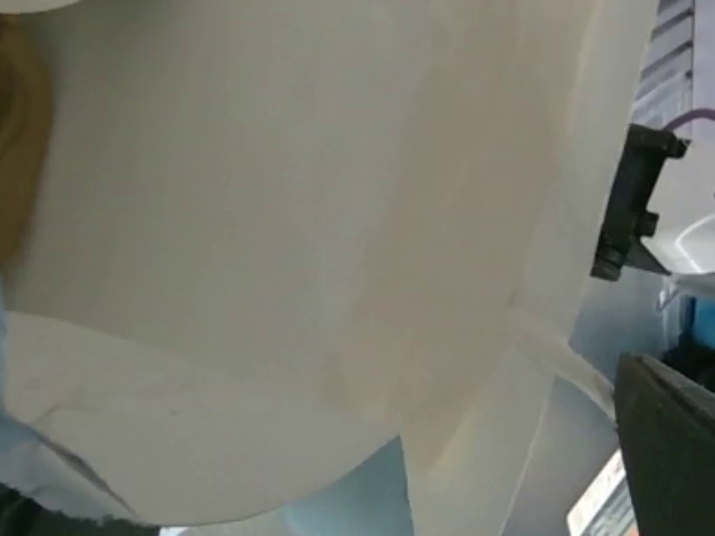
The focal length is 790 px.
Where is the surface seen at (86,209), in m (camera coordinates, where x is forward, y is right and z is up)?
(0.262, -0.089, 0.019)

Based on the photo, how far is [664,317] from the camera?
83.7 centimetres

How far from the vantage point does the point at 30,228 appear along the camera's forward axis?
271 millimetres

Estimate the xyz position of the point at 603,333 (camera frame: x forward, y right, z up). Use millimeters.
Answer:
(745, 237, -63)

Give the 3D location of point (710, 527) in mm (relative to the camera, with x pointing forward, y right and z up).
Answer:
(101, 46, -34)

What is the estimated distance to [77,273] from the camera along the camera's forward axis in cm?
26.0

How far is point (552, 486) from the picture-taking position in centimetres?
75.0

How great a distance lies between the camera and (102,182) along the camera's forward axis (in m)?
0.260

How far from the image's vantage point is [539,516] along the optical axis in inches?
29.51

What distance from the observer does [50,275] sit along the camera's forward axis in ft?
0.871

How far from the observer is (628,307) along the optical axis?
0.770 meters

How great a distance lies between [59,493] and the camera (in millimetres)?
96
